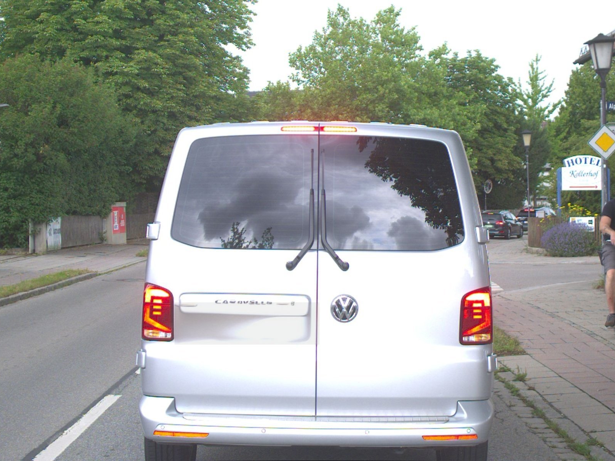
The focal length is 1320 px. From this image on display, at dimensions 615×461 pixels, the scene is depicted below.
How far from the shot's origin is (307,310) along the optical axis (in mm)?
6388

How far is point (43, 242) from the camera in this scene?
1514 inches

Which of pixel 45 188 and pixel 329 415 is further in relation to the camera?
pixel 45 188

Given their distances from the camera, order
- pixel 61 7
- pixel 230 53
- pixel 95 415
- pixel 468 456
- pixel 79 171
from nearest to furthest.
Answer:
pixel 468 456 → pixel 95 415 → pixel 79 171 → pixel 61 7 → pixel 230 53

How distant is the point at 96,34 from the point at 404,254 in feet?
150

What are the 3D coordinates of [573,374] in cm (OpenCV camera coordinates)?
(242, 130, 1199)

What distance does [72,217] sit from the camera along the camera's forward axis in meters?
41.1

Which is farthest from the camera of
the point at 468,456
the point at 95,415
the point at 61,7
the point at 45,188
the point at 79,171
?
the point at 61,7

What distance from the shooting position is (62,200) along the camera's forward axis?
38.5 meters

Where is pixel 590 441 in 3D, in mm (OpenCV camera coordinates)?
(1872, 1386, 8700)

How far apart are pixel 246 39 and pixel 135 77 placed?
8.23 meters

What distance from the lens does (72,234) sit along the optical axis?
41014mm

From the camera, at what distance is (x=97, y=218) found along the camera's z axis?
147 feet

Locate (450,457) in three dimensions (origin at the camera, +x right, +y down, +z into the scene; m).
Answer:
(0.70, 1.11, 6.46)

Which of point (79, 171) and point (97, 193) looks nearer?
point (79, 171)

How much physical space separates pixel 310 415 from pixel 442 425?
2.10 feet

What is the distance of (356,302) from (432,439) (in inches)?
29.4

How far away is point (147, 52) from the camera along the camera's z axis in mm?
50690

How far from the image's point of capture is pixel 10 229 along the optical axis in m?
38.6

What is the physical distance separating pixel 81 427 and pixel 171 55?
40898 millimetres

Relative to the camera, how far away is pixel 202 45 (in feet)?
167

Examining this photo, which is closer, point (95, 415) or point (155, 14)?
point (95, 415)

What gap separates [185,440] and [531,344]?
8466 millimetres
